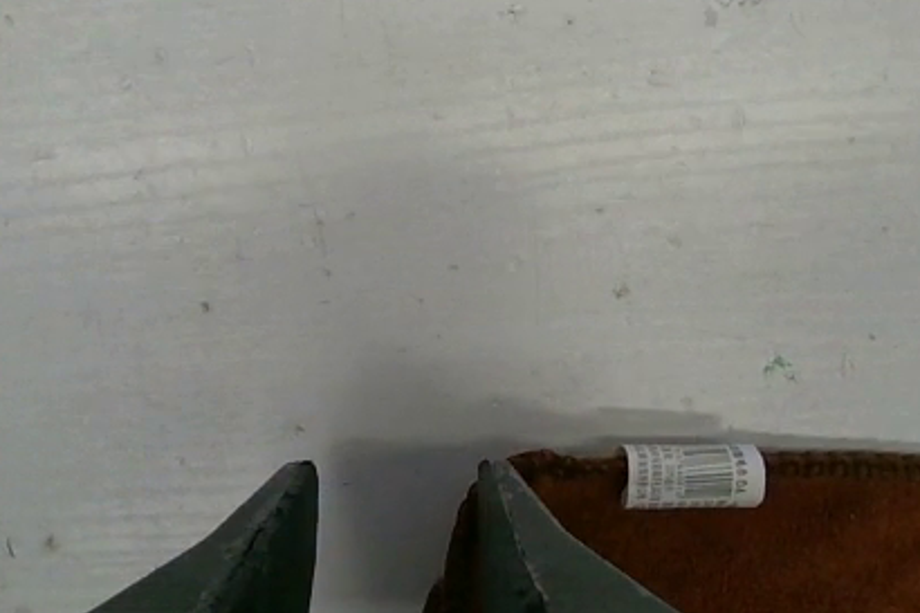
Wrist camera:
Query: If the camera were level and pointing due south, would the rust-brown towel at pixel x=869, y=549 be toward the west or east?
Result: west
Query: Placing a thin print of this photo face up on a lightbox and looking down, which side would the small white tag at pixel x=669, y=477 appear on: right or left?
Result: right
